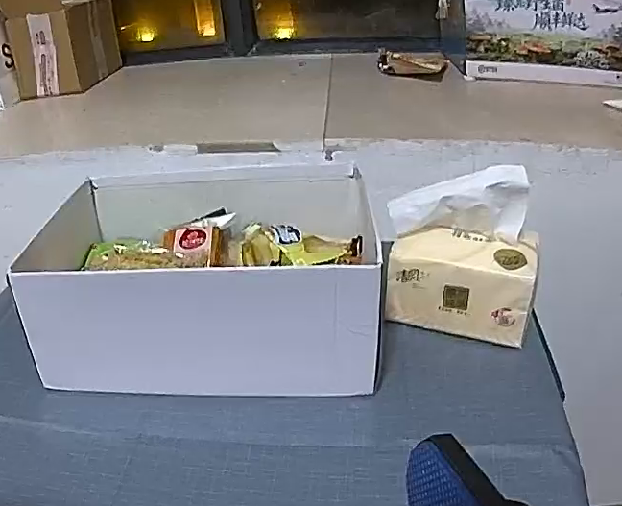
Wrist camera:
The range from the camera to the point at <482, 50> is 846 mm.
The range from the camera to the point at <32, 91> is 931 mm.
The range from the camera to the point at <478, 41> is 841 mm.
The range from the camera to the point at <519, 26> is 822 mm.
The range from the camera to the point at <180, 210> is 601 mm.
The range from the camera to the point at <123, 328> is 429 mm.
